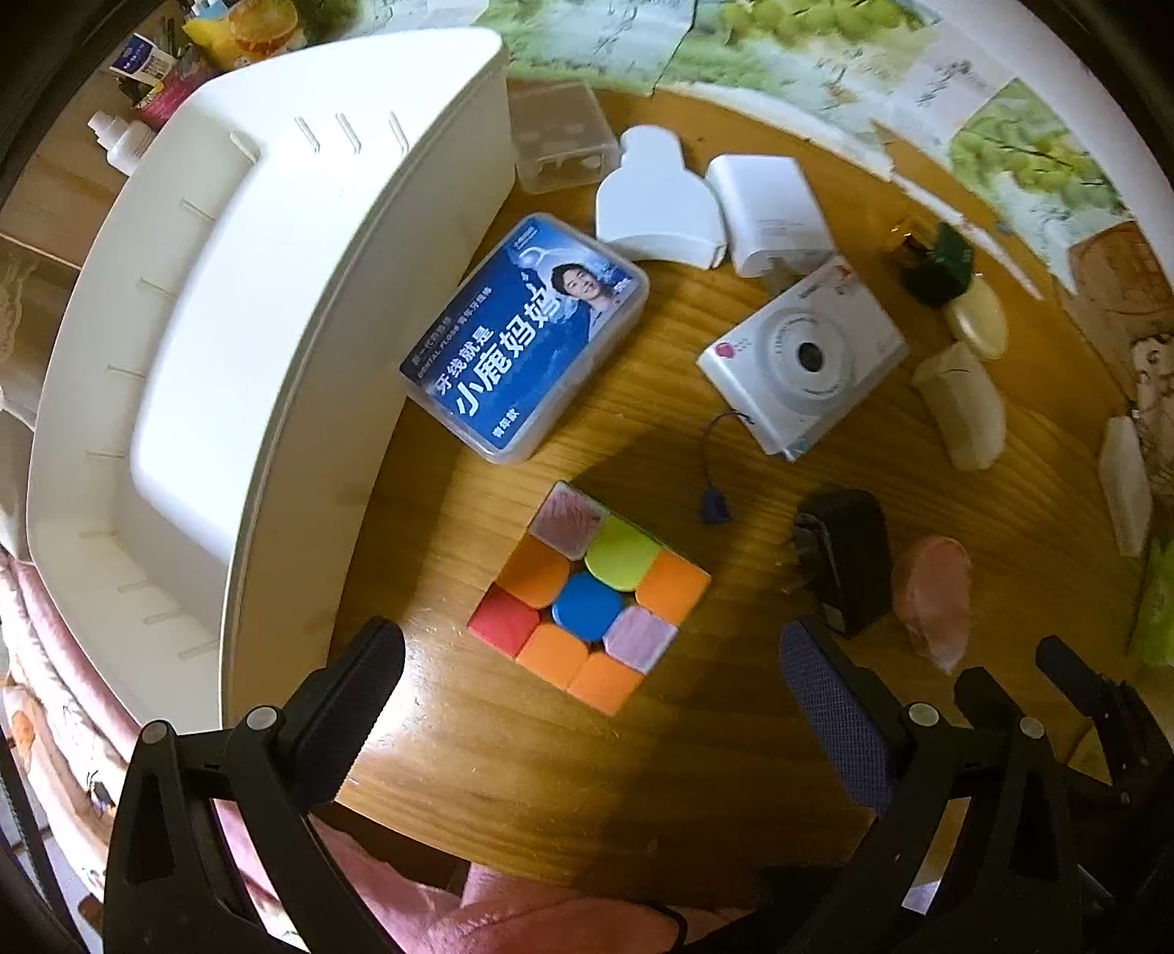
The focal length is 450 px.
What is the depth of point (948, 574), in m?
0.161
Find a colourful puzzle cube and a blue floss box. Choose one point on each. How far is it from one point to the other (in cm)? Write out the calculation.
Colourful puzzle cube: at (589, 597), depth ≈ 12.7 cm
Blue floss box: at (524, 338), depth ≈ 14.8 cm
Gap in the image plane ≈ 8.6 cm
Depth gap = 14.8 - 12.7 = 2.1 cm
Total distance = sqrt(gap in the image plane^2 + depth gap^2) = sqrt(8.6^2 + 2.1^2) = 8.9 cm
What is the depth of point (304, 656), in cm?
15.9
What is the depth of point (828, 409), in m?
0.158
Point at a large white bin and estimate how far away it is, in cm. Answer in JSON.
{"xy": [243, 353], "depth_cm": 18.4}
